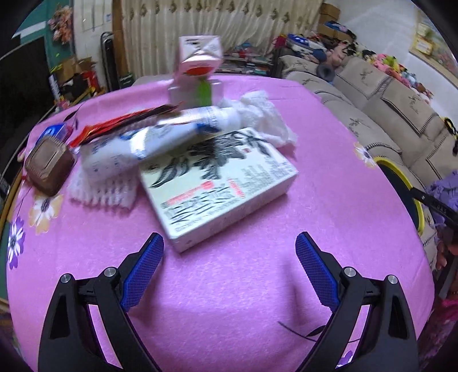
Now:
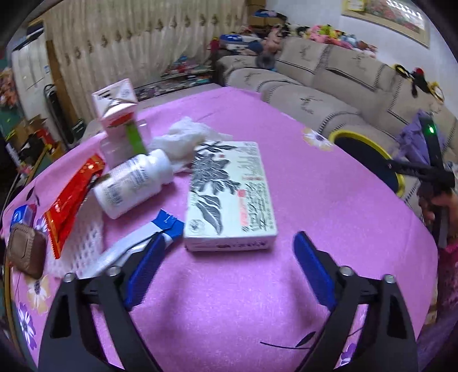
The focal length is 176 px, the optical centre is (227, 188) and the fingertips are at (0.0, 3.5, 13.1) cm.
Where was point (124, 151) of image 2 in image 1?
[188, 101]
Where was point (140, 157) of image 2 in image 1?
[213, 108]
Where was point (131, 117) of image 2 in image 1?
[209, 72]
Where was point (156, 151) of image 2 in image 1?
[230, 108]
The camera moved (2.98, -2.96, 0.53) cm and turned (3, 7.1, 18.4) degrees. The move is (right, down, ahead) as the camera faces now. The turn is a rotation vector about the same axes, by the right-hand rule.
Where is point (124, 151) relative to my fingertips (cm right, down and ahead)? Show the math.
In image 1: (188, 101)
Lens distortion: too large to triangulate
Estimated depth ≈ 19.8 cm
Right of the camera ≈ -13.4 cm
Down from the camera ≈ -4.9 cm
Offset = (right, down, depth) − fingertips = (-13.4, -4.9, 19.8) − (0.0, 3.5, 13.1) = (-13.4, -8.4, 6.7) cm
Between the fingers? no
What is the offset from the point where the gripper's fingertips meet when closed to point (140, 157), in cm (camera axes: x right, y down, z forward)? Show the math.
In image 1: (213, 108)
Lens distortion: too large to triangulate
Estimated depth ≈ 15.5 cm
Right of the camera ≈ -8.5 cm
Down from the camera ≈ -3.1 cm
Offset = (right, down, depth) − fingertips = (-8.5, -3.1, 15.5) − (0.0, 3.5, 13.1) = (-8.5, -6.6, 2.4) cm
Between the fingers? no
